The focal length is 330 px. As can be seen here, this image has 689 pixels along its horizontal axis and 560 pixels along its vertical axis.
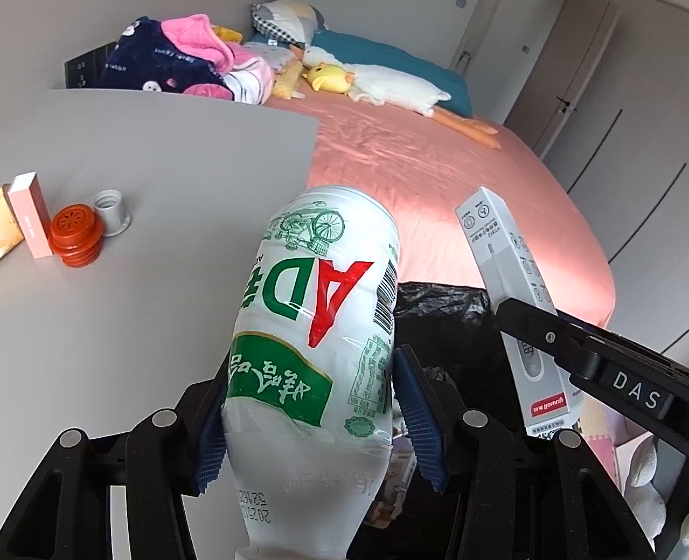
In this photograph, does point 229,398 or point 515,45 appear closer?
point 229,398

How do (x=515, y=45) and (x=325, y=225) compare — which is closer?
(x=325, y=225)

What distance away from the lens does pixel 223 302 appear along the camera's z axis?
0.206 metres

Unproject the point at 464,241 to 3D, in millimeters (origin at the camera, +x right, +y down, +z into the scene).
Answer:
(362, -116, 957)

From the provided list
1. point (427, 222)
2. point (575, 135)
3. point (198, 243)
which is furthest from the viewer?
point (575, 135)

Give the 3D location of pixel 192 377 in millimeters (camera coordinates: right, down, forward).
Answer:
(-85, 56, 169)

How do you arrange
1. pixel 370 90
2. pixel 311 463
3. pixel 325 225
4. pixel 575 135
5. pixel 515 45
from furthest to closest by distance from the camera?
pixel 515 45, pixel 575 135, pixel 370 90, pixel 325 225, pixel 311 463

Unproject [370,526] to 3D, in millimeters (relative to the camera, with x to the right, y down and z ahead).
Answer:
(41, 329, 357)

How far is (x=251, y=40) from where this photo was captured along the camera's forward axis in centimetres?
145.5

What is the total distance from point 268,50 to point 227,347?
1.600 meters

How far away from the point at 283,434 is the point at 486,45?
175.50 inches

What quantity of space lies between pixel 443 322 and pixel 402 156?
83.0 centimetres

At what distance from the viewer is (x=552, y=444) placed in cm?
6.4

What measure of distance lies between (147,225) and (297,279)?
189 millimetres

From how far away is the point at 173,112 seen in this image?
344 millimetres

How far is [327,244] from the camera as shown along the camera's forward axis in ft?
0.367

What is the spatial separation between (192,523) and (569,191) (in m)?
2.855

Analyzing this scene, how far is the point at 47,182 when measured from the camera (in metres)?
0.214

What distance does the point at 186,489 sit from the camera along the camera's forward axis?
0.060m

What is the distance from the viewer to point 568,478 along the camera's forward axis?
0.052 m

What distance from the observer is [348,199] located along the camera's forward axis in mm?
123

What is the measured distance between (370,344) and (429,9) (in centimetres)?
312.5

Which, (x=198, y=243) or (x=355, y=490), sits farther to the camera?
(x=198, y=243)
